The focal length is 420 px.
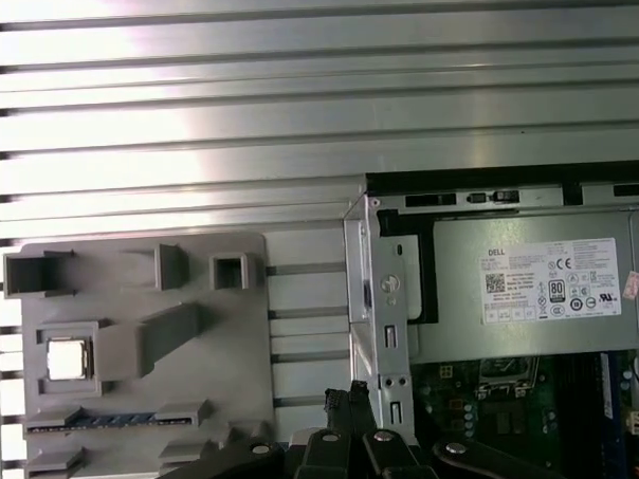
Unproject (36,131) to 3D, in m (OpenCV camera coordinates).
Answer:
(-0.261, -0.099, 0.386)

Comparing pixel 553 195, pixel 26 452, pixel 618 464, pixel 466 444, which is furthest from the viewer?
pixel 26 452

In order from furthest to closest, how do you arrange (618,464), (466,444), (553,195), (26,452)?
(26,452) > (618,464) > (553,195) > (466,444)

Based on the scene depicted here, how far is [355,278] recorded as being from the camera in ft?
1.222

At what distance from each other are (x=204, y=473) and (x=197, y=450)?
0.991ft

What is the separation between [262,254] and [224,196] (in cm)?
6.4

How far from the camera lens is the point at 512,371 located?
357 millimetres

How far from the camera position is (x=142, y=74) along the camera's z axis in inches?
15.33

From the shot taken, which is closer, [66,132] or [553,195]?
[553,195]

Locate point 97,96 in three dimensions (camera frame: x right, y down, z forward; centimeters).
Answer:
(-20.5, -13.2, 38.8)

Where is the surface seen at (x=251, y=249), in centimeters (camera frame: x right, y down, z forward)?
(-6.1, 0.9, 37.8)

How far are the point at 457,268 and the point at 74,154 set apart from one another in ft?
1.160

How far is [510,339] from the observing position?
224mm

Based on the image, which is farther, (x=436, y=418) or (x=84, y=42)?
(x=84, y=42)

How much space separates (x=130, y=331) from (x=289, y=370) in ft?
0.580

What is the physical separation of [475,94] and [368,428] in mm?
355

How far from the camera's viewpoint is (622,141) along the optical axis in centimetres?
39.2

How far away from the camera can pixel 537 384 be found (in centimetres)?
36.2

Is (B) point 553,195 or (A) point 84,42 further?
(A) point 84,42

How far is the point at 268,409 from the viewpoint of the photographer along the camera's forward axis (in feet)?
1.216

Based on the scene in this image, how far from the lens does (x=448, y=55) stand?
1.291 ft

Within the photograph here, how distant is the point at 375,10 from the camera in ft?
1.294

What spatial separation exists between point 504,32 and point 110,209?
40.5cm
